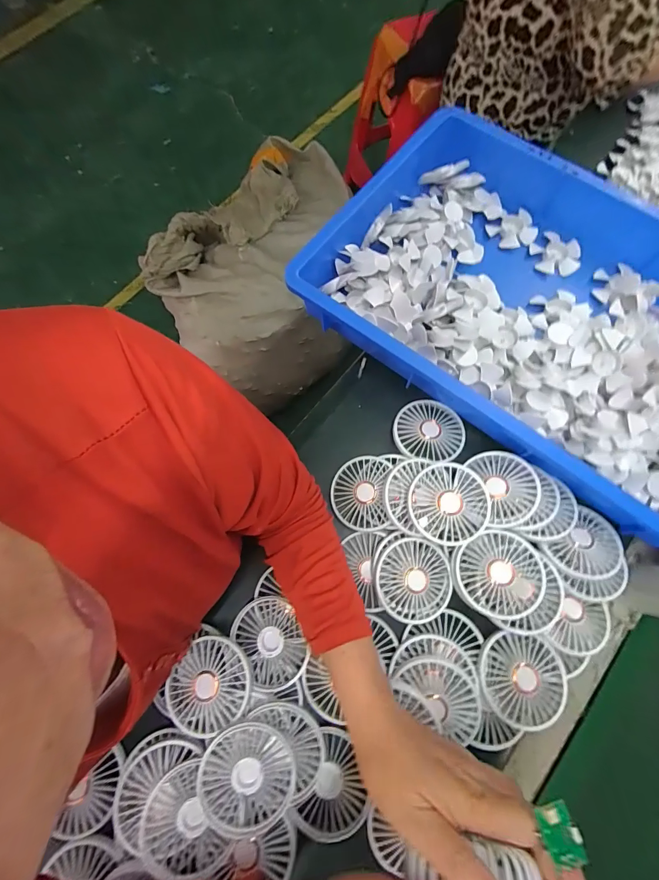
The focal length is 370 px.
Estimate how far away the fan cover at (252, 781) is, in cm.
35.2
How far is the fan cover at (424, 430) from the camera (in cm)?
47.0
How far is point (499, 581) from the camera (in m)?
0.383
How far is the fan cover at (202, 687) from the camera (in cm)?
38.3
